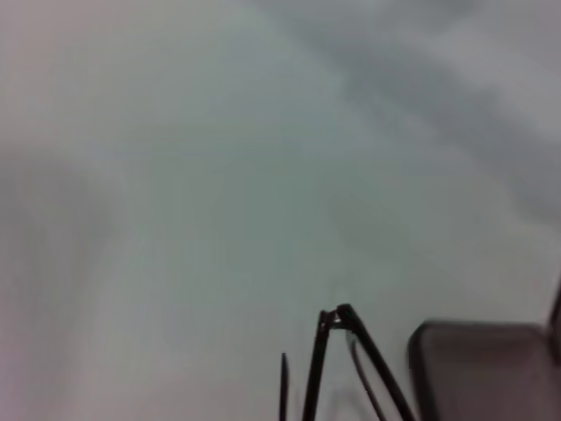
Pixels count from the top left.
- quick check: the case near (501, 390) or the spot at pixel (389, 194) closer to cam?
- the case near (501, 390)
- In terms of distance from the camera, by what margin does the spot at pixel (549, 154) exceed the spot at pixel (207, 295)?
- 9.7 centimeters
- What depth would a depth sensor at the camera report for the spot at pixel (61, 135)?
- 26.5 centimeters
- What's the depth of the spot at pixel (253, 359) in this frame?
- 23.7 centimeters
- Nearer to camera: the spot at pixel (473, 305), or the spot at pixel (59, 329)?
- the spot at pixel (59, 329)
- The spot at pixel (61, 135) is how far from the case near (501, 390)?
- 21.5 centimeters
